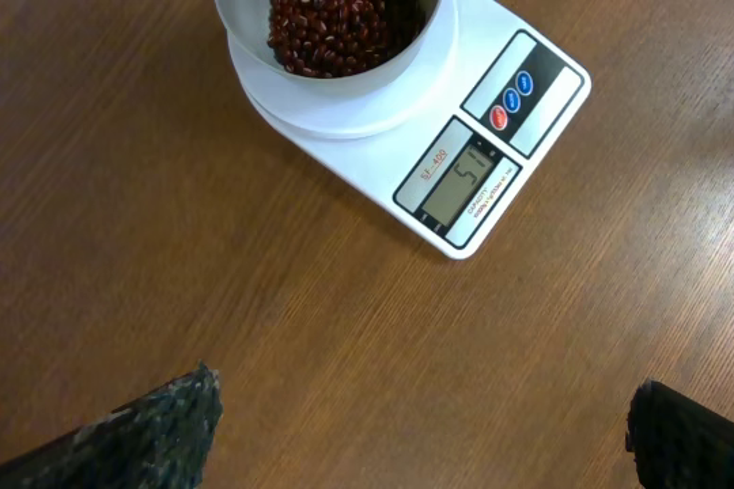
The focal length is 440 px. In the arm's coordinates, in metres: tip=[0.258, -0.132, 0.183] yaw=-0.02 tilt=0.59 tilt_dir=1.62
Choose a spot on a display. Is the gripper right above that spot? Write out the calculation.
Display: at (468, 171)
Spot straight below the gripper: (442, 335)
Offset right in the image ≈ 0.016 m
Offset up in the image ≈ 0.104 m
Image right, in the arm's axes = (cos(yaw), sin(yaw)) = (cos(-0.02), sin(-0.02)) = (1.000, -0.020)
Image up, in the arm's axes = (-sin(yaw), cos(yaw)) = (0.020, 1.000)
Move = offset right × image right + offset up × image up = 0.016 × (1.000, -0.020) + 0.104 × (0.020, 1.000) = (0.018, 0.104) m
New position = tip + move = (0.258, -0.132) + (0.018, 0.104) = (0.276, -0.028) m
Length of the move = √(0.018² + 0.104²) = 0.106 m
Lined up (within 0.02 m)? 0.106 ≥ 0.02, so no
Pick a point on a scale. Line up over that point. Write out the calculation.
Scale: at (438, 141)
Spot straight below the gripper: (442, 335)
Offset right in the image ≈ -0.003 m
Offset up in the image ≈ 0.123 m
Image right, in the arm's axes = (cos(yaw), sin(yaw)) = (cos(-0.02), sin(-0.02)) = (1.000, -0.020)
Image up, in the arm's axes = (-sin(yaw), cos(yaw)) = (0.020, 1.000)
Move = offset right × image right + offset up × image up = -0.003 × (1.000, -0.020) + 0.123 × (0.020, 1.000) = (-0.001, 0.123) m
New position = tip + move = (0.258, -0.132) + (-0.001, 0.123) = (0.257, -0.009) m
Length of the move = √((-0.001)² + 0.123²) = 0.123 m
Lined up before the move (within 0.02 m)? 0.123 ≥ 0.02, so no
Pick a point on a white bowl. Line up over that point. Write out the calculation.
White bowl: at (245, 26)
Spot straight below the gripper: (442, 335)
Offset right in the image ≈ -0.109 m
Offset up in the image ≈ 0.172 m
Image right, in the arm's axes = (cos(yaw), sin(yaw)) = (cos(-0.02), sin(-0.02)) = (1.000, -0.020)
Image up, in the arm's axes = (-sin(yaw), cos(yaw)) = (0.020, 1.000)
Move = offset right × image right + offset up × image up = -0.109 × (1.000, -0.020) + 0.172 × (0.020, 1.000) = (-0.106, 0.174) m
New position = tip + move = (0.258, -0.132) + (-0.106, 0.174) = (0.152, 0.042) m
Length of the move = √((-0.106)² + 0.174²) = 0.204 m
Lined up before the move (within 0.02 m)? 0.204 ≥ 0.02, so no
